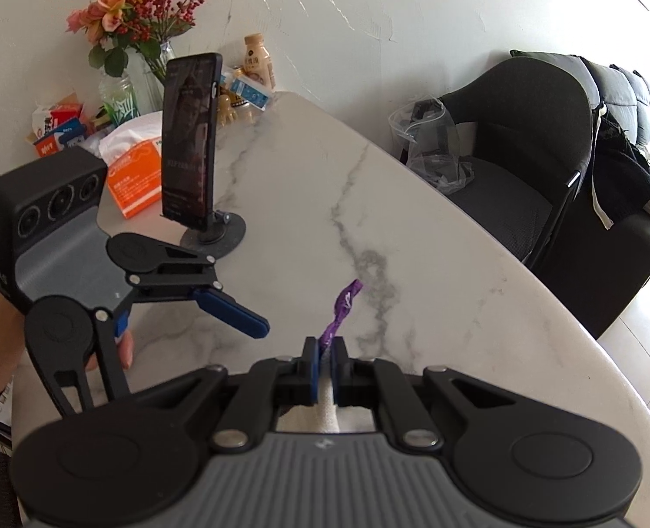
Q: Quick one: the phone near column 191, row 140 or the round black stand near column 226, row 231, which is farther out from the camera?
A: The round black stand
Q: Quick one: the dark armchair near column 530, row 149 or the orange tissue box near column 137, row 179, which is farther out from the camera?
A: The dark armchair
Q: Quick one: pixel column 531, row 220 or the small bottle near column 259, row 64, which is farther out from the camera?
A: Pixel column 531, row 220
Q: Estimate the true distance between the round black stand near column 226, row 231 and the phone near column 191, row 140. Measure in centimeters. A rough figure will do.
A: 13 centimeters
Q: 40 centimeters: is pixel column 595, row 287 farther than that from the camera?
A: Yes
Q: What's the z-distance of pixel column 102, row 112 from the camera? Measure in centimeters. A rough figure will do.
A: 48 centimeters
